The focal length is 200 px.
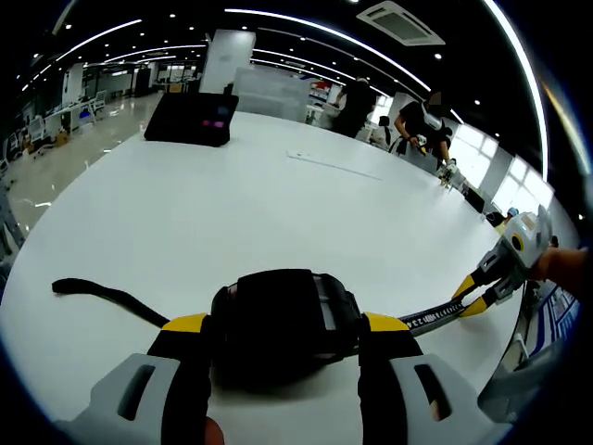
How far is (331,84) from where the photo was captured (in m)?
4.988

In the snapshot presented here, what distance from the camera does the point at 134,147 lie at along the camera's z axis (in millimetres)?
332

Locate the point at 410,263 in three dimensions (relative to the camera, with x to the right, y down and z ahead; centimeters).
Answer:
(18.9, 6.0, 27.0)

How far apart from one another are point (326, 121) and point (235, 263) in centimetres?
288.6

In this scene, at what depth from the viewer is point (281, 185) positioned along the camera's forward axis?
0.340 metres

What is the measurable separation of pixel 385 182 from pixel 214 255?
21.99 inches

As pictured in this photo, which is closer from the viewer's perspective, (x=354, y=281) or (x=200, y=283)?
(x=200, y=283)

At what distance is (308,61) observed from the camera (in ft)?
14.989

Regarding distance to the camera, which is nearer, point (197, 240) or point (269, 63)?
point (197, 240)

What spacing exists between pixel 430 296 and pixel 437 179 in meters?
1.437

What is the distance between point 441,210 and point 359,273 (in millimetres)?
579

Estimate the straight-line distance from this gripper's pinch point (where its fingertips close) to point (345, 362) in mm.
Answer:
75

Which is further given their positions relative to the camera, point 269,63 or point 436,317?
point 269,63

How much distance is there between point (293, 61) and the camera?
4603mm

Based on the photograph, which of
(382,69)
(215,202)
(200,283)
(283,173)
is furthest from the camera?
(382,69)

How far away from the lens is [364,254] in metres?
0.256

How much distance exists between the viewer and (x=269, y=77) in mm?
848

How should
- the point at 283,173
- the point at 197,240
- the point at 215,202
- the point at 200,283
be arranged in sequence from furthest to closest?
the point at 283,173
the point at 215,202
the point at 197,240
the point at 200,283

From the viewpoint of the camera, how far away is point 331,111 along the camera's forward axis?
2476 millimetres

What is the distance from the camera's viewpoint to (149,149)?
13.23 inches

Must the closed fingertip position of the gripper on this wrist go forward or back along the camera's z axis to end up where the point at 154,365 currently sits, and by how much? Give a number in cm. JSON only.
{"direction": "back", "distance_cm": 6.8}

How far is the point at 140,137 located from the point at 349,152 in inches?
29.13

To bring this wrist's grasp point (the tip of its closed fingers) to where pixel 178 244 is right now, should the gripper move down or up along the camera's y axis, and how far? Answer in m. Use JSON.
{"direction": "up", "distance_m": 0.039}

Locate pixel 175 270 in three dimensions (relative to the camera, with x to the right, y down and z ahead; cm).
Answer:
(-11.1, 4.2, 16.1)

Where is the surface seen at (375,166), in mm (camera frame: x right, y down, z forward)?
(320, -228, 679)

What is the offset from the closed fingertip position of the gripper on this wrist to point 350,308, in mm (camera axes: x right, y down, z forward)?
(26, -18, -27)

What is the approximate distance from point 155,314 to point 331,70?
6.944 metres
